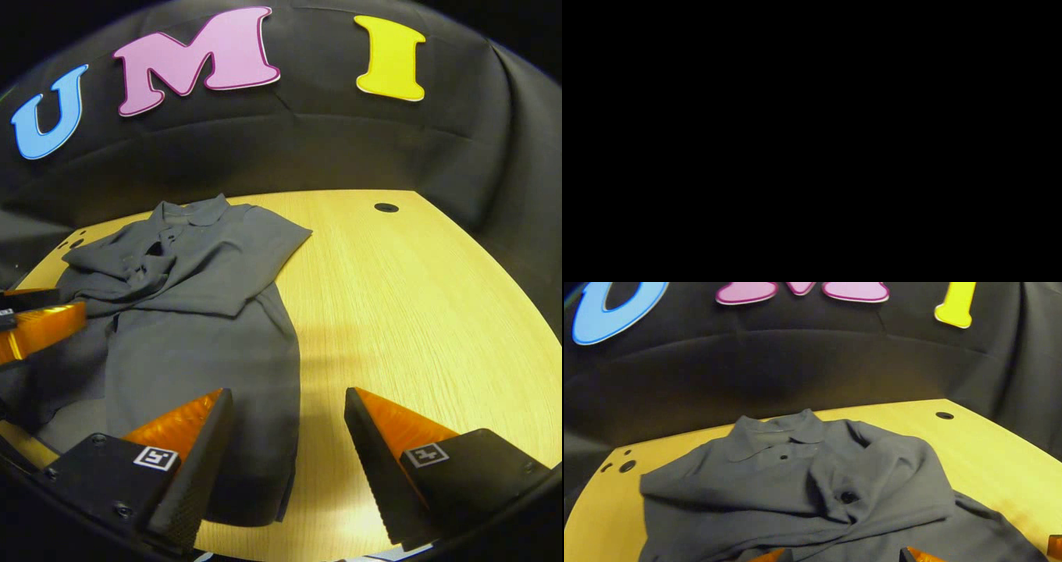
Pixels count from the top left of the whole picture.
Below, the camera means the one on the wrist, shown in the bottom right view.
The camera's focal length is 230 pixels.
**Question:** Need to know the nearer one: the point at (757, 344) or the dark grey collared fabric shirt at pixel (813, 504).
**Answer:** the dark grey collared fabric shirt at pixel (813, 504)

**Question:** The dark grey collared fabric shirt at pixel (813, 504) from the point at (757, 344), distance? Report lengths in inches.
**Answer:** ~15.1 inches

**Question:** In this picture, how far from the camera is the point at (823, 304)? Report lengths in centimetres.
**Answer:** ~41.8 centimetres

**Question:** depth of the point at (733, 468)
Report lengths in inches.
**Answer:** ~15.4 inches

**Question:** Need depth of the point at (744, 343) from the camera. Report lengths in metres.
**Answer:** ~0.438 metres

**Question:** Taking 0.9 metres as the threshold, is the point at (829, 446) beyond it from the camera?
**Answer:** no

